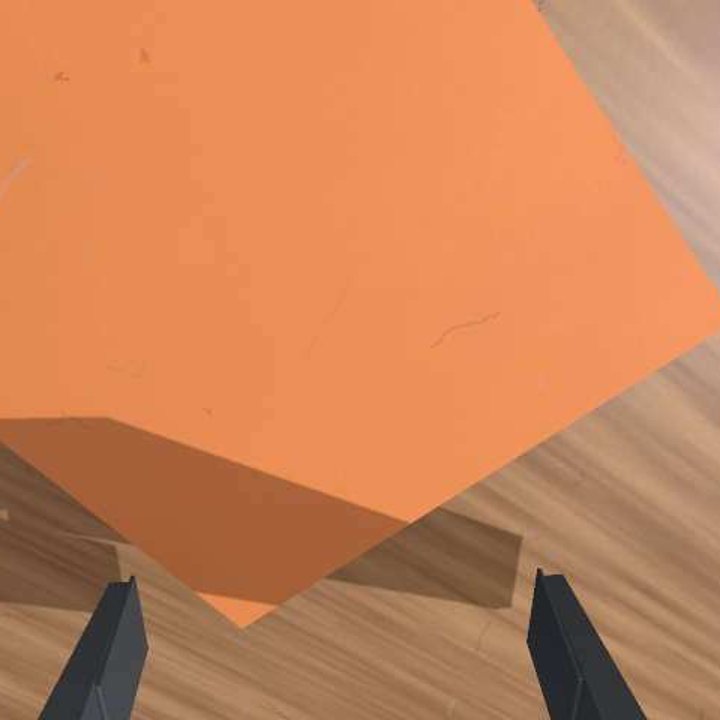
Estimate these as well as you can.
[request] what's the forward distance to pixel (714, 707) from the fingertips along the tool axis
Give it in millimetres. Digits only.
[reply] 6
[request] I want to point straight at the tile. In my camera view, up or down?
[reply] up
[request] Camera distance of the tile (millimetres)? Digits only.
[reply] 85
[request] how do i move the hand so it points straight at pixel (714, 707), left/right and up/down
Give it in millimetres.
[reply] 70 right, 31 down
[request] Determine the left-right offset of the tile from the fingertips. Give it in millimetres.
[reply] 9 left
